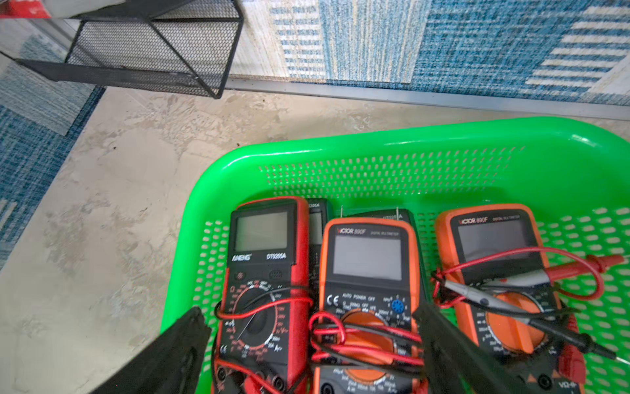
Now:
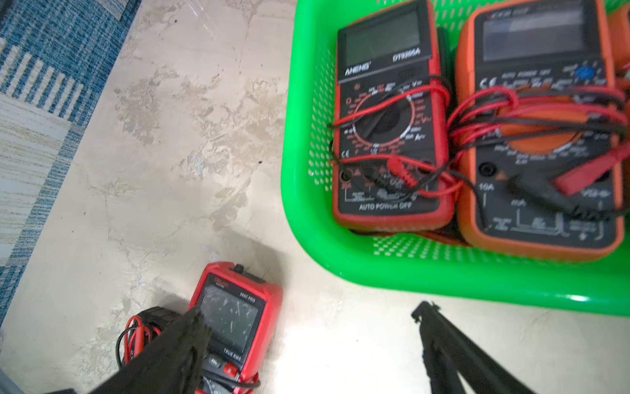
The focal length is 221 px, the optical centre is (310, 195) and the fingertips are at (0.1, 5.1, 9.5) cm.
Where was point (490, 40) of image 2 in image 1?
[338, 254]
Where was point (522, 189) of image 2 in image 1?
out of view
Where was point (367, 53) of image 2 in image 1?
[251, 243]
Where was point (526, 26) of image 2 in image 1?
[363, 247]
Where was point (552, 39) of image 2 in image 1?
[379, 264]
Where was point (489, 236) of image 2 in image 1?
out of view
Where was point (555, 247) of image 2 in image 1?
out of view
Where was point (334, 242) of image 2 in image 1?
out of view
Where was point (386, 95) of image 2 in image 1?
[257, 296]
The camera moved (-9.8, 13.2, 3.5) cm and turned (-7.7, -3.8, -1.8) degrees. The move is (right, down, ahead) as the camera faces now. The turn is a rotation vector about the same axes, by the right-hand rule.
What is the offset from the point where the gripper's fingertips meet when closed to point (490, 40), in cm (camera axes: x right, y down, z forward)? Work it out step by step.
Same point in image 1: (338, 254)
Lens distortion: small, but non-square pixels can throw off triangulation
Depth ≈ 16.5 cm
Right of the camera ≈ 13.5 cm
Down from the camera ≈ -10.8 cm
From the fingertips = (right, down, depth) - fingertips = (13.5, -10.8, 16.5) - (0.1, 5.1, 9.5) = (13.4, -15.9, 7.0) cm
Between the fingers? no
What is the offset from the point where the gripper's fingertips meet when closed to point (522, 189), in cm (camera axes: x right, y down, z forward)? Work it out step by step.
Same point in image 1: out of view, so can't triangulate
Depth ≈ 13.7 cm
Right of the camera = (x - centre x) · depth / focal length = (522 - 310) · 13.7 / 221 = 13.1 cm
Down from the camera = (y - centre y) · depth / focal length = (189 - 195) · 13.7 / 221 = -0.4 cm
From the fingertips = (right, down, depth) - fingertips = (13.1, -0.4, 13.7) - (0.1, 5.1, 9.5) = (13.0, -5.5, 4.2) cm
Between the fingers? no
